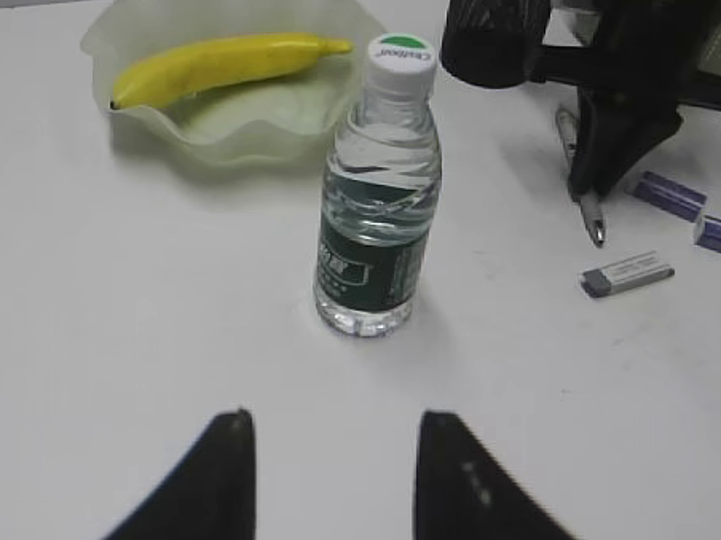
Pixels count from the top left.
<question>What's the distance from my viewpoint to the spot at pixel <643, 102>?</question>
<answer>48.6 cm</answer>
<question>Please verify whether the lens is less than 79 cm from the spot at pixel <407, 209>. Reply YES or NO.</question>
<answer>YES</answer>
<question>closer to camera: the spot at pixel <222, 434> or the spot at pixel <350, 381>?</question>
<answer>The spot at pixel <222, 434></answer>
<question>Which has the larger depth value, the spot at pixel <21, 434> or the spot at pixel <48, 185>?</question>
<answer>The spot at pixel <48, 185></answer>
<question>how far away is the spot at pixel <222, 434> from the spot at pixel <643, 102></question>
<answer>44.1 cm</answer>
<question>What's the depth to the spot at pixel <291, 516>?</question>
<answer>36.9 cm</answer>
